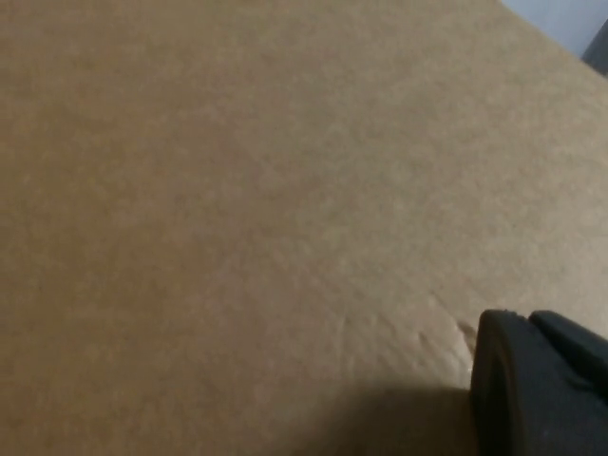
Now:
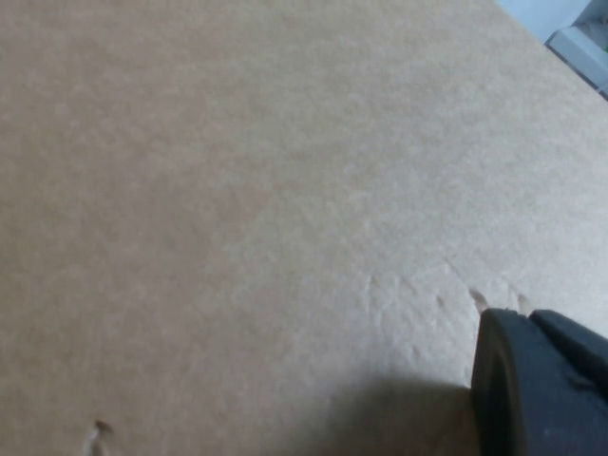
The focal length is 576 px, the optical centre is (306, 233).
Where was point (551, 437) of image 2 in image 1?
on the gripper
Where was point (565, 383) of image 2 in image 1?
on the gripper
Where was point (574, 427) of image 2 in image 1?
on the gripper
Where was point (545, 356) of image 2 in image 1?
on the gripper
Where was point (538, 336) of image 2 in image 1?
on the gripper
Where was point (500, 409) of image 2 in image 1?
on the gripper
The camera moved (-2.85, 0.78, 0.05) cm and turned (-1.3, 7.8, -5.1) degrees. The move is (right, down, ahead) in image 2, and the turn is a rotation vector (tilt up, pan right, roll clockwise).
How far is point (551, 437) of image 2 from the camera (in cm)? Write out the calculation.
Same point in image 1: it moves with the camera, so can't triangulate
Depth ≈ 7.5 cm
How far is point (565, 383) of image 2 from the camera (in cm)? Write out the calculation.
Same point in image 1: it moves with the camera, so can't triangulate
Depth ≈ 8.8 cm
